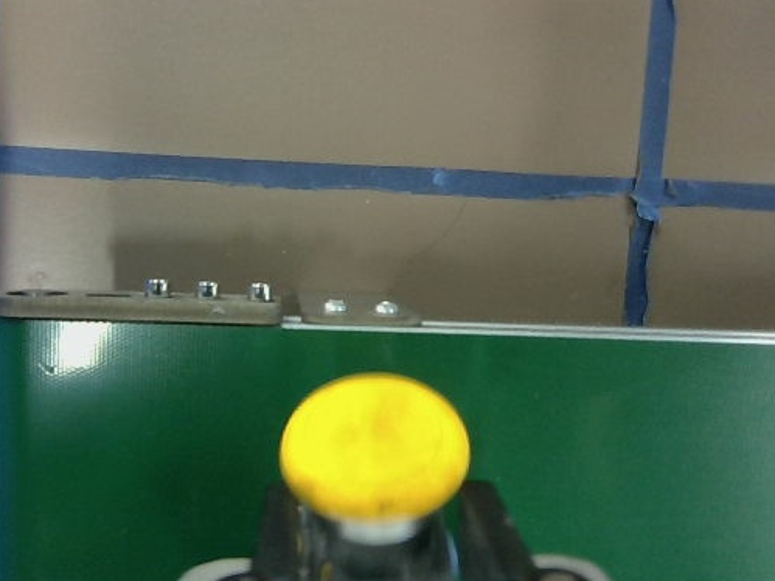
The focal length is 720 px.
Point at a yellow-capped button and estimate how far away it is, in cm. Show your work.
Pixel: (373, 448)
Opposite edges: (281, 446), (468, 446)
Span in pixels = 468 - 281 = 187 px
Actual span: about 4.1 cm
Depth = focal length * actual span / span in pixels = 720 * 4.1 / 187 = 15.8 cm
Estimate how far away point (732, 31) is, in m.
0.267
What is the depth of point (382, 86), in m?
0.262
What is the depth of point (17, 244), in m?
0.260
